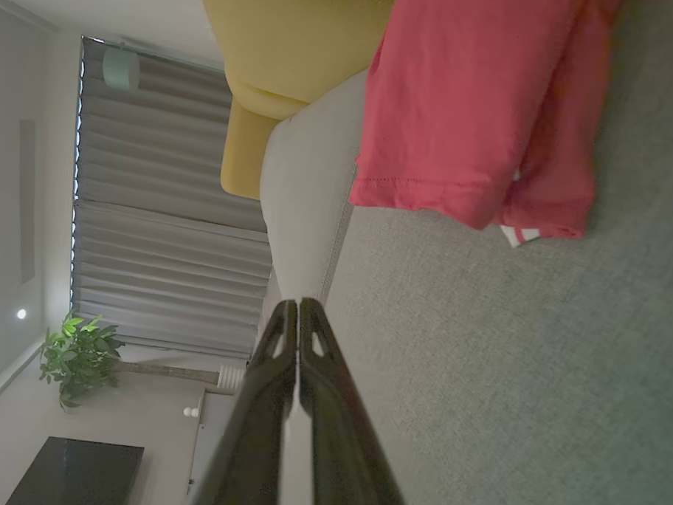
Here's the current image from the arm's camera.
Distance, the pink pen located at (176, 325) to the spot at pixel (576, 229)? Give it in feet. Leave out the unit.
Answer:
not in this picture
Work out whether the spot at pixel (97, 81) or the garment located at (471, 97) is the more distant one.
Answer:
spot at pixel (97, 81)
